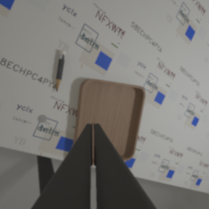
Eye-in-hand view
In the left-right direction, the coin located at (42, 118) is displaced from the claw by 5 inches to the left.
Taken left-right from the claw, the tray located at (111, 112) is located 2 inches to the right.
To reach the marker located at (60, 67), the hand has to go left.
